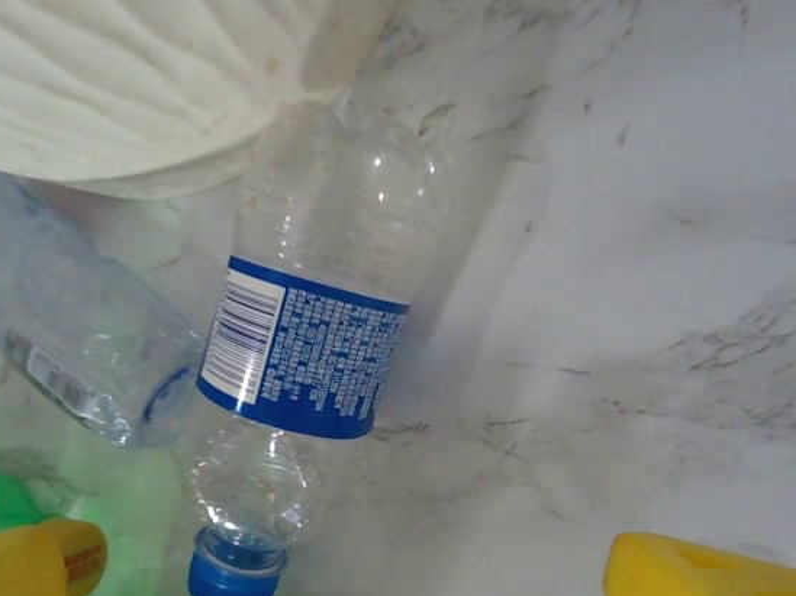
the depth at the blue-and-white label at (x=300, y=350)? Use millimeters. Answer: around 155 millimeters
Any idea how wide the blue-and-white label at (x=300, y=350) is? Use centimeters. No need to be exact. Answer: around 5 centimeters
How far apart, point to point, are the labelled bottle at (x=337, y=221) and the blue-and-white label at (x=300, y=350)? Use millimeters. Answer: around 37 millimeters
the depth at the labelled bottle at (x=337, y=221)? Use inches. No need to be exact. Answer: around 6 inches
